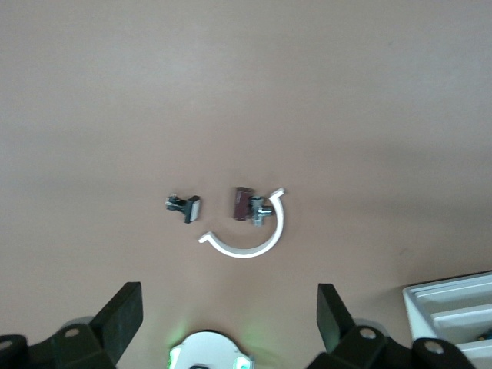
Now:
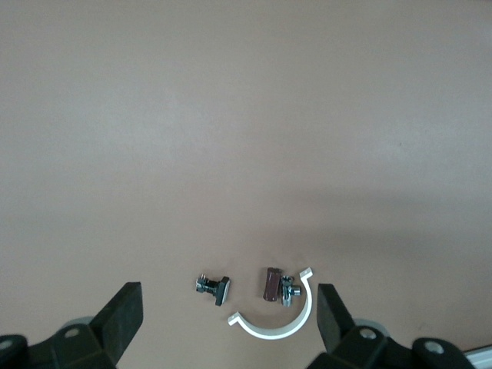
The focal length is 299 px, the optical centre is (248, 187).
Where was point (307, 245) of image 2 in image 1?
[279, 164]
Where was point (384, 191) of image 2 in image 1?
[368, 102]
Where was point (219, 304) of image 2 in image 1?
[188, 222]
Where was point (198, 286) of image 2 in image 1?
[168, 204]
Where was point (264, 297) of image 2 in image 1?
[233, 216]
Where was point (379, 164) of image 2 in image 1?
[363, 69]
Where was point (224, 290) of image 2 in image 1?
[192, 209]
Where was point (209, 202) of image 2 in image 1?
[174, 117]
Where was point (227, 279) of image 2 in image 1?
[197, 198]
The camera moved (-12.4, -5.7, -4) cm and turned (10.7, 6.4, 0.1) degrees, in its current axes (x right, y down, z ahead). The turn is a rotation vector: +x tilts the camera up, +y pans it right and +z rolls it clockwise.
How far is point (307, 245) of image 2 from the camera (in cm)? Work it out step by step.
Match in image 1: (279, 164)
Lens distortion: small
With the camera's turn undone = (279, 164) rotated by (-10.7, -6.4, -0.1) degrees = (245, 220)
Disparity in x = 245 − 307 = -62 px
Pixels from centre = 245 − 248 = -3 px
Depth = (focal length × move right − pixels from centre × move ahead) ÷ disparity = (299 × (-12.4) − (-3) × (-4)) ÷ (-62) = (-3707.6 − 12) ÷ (-62) = -3719.6 ÷ (-62) = 60.0 cm
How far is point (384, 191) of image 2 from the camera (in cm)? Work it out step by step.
Match in image 1: (368, 102)
Lens distortion: small
With the camera's turn undone = (368, 102) rotated by (-10.7, -6.4, -0.1) degrees = (327, 162)
Disparity in x = 327 − 384 = -57 px
Pixels from centre = 327 − 248 = 79 px
Depth = (focal length × move right − pixels from centre × move ahead) ÷ disparity = (299 × (-12.4) − 79 × (-4)) ÷ (-57) = (-3707.6 − (-316)) ÷ (-57) = -3391.6 ÷ (-57) = 59.5 cm
